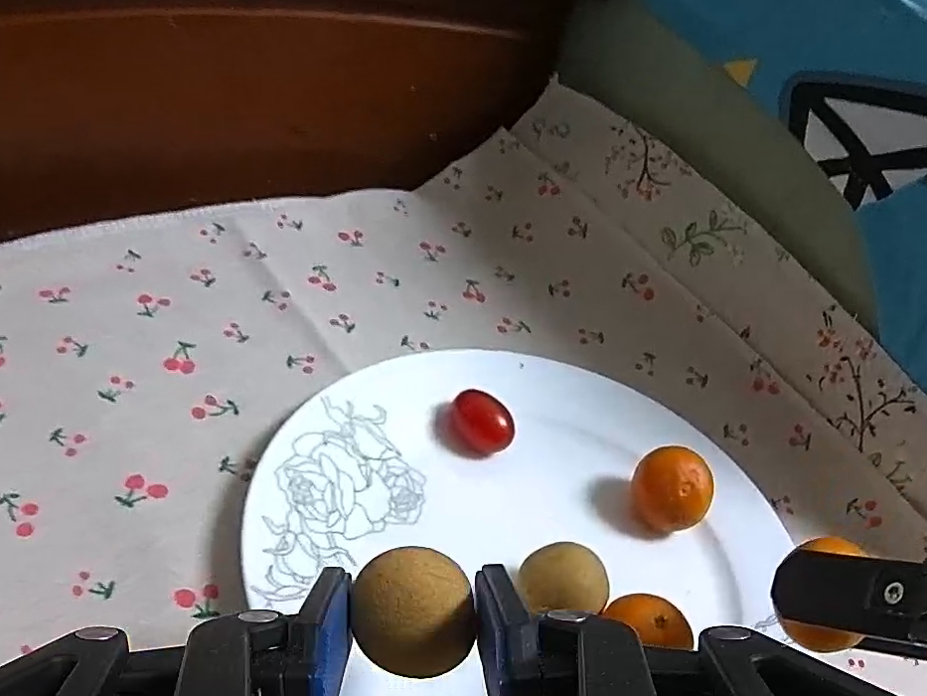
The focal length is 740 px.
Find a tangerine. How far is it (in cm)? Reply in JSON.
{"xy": [675, 483], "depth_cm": 25.4}
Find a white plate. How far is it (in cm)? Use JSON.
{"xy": [360, 474], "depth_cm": 25.3}
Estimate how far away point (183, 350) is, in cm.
28.5
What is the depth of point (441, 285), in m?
0.363
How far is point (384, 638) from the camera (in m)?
0.133
